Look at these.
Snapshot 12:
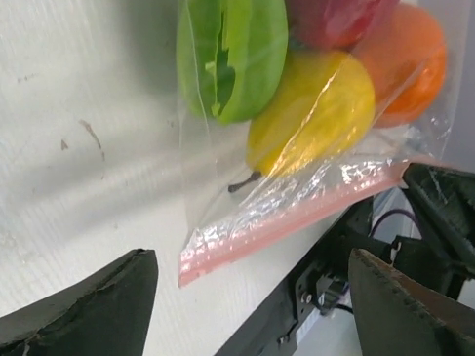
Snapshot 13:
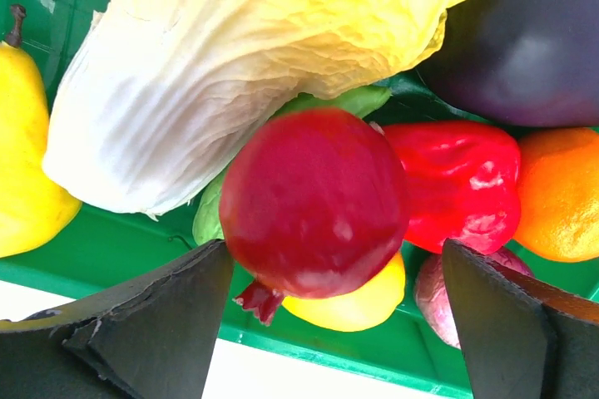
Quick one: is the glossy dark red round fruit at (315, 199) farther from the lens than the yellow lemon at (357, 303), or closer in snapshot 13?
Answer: closer
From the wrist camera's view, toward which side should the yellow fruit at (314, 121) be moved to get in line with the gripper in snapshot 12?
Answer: left
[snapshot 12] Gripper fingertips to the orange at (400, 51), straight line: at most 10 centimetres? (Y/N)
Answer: N
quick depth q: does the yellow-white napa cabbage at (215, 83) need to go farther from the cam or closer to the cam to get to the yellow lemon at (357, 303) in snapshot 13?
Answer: farther
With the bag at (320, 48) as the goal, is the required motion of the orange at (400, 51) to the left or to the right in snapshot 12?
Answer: left
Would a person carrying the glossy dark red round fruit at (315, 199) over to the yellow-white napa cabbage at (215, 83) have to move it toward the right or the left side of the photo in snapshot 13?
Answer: left
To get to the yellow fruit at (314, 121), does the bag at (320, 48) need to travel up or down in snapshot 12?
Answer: down
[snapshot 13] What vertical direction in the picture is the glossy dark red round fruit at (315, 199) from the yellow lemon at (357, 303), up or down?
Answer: up
